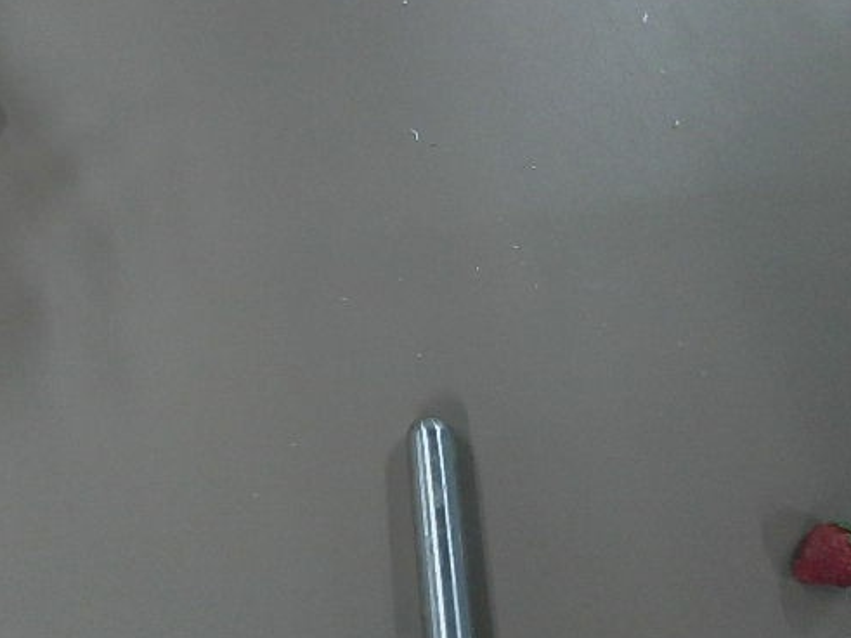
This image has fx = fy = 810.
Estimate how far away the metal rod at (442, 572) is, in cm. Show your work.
Physical size ≈ 2.2 cm
Edge pixels: (419, 574), (466, 570)
Size in pixels = √((466 − 419)² + (574 − 570)²) = 47 px
Distance = focal length × physical size / size in pixels = 810 × 2.2 / 47 = 37.9 cm
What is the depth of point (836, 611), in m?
0.402
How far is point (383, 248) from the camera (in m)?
0.431
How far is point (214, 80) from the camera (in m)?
0.447
